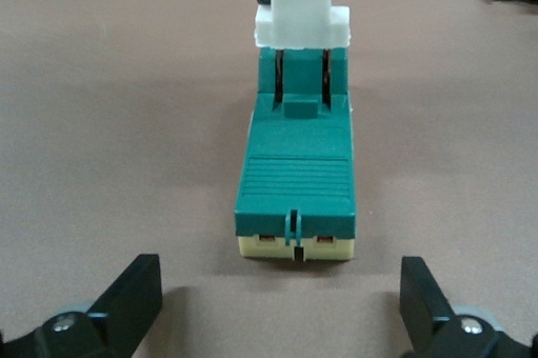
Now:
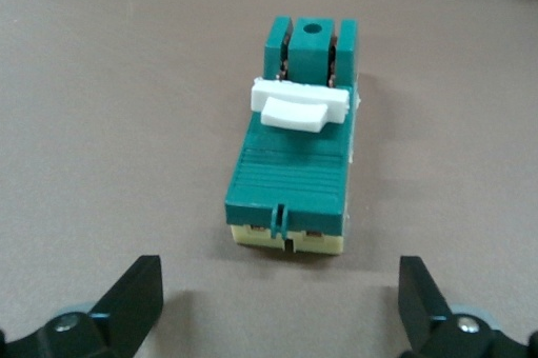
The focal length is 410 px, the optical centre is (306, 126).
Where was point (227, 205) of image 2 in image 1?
[237, 215]
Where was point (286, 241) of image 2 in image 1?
[296, 249]
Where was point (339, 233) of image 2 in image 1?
[352, 235]
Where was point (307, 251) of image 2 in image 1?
[317, 258]
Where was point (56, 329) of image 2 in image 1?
on the gripper
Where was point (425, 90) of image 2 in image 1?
[410, 98]
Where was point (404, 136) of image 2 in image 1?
[397, 142]
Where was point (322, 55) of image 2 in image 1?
[316, 66]
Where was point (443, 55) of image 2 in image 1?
[422, 66]
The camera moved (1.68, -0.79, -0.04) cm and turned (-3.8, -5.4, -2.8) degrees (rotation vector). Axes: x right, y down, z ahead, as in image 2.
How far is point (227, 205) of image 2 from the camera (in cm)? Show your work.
In image 1: (237, 215)
Lens distortion: small
With the camera's turn undone = (237, 215) rotated by (3.8, 5.4, 2.8) degrees = (273, 184)
Shift in x = 273 − 227 = 46 px
Pixels from centre = 273 − 306 = -33 px
Depth = (focal length × move right − pixels from centre × move ahead) ÷ shift = (410 × 1.68 − (-33) × (-0.04)) ÷ 46 = (688.8 − 1.32) ÷ 46 = 687.48 ÷ 46 = 14.9 cm
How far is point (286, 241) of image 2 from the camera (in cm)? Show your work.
In image 1: (296, 249)
Lens distortion: small
With the camera's turn undone = (296, 249) rotated by (3.8, 5.4, 2.8) degrees = (329, 220)
Shift in x = 329 − 286 = 43 px
Pixels from centre = 329 − 306 = 23 px
Depth = (focal length × move right − pixels from centre × move ahead) ÷ shift = (410 × 1.68 − 23 × (-0.04)) ÷ 43 = (688.8 − (-0.92)) ÷ 43 = 689.72 ÷ 43 = 16.0 cm
